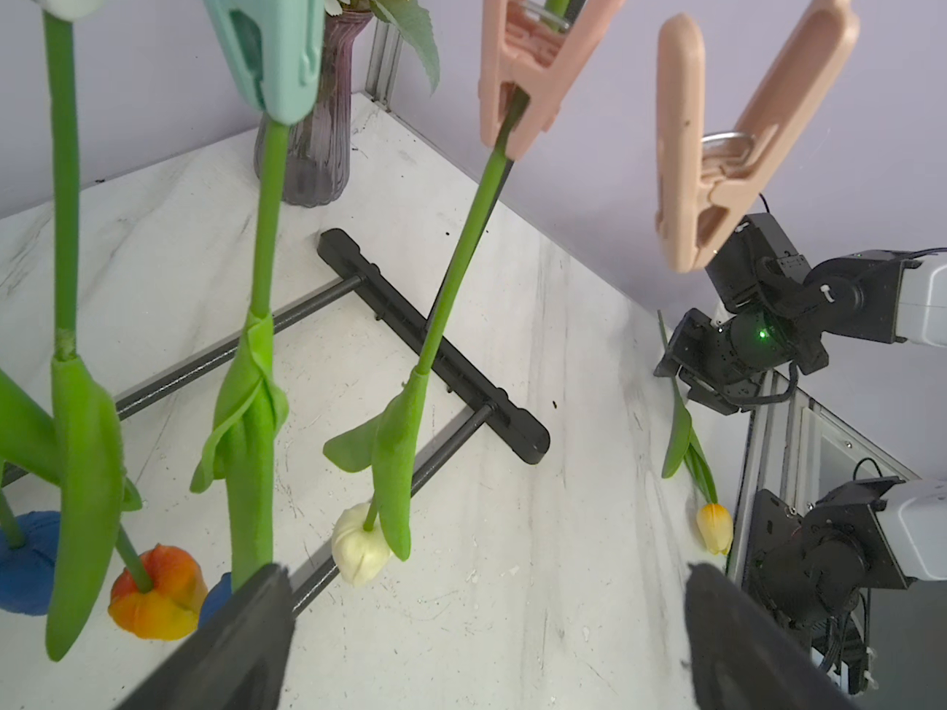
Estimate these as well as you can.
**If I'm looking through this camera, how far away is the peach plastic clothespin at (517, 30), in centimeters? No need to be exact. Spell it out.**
ten centimetres

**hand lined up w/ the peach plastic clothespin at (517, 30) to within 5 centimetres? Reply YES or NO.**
NO

